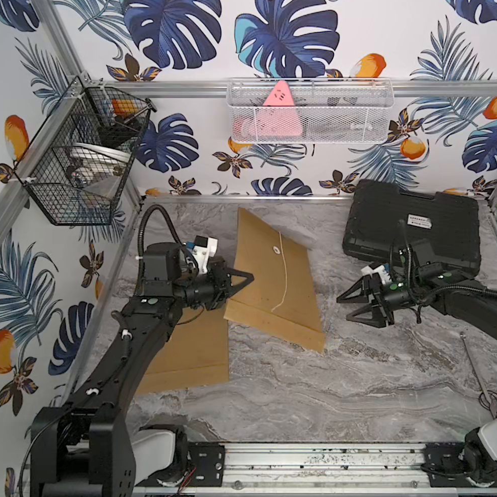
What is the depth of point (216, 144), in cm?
112.0
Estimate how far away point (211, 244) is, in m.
0.795
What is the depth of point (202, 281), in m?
0.722
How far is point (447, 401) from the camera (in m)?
0.848
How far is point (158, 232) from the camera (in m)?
1.180
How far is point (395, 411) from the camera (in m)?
0.834
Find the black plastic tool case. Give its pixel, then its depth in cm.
(440, 229), 106.8 cm
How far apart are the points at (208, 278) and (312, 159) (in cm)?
58.1
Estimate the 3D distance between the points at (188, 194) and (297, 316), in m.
0.606
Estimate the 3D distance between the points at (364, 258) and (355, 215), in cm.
13.0
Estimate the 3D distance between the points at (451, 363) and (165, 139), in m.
0.978
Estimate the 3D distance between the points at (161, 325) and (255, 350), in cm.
37.7
